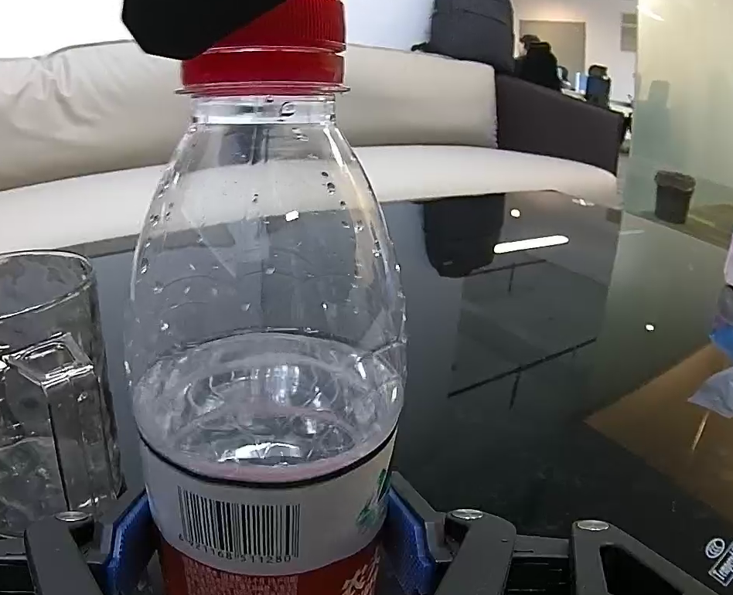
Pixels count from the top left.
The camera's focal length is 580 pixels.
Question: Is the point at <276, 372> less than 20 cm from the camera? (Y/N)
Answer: Y.

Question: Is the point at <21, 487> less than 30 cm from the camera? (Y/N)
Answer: Y.

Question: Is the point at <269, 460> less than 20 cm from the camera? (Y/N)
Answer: Y.

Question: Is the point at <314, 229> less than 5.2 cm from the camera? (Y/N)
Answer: N.

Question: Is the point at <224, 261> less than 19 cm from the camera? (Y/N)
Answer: Y.

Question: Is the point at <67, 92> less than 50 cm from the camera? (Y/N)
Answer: N.

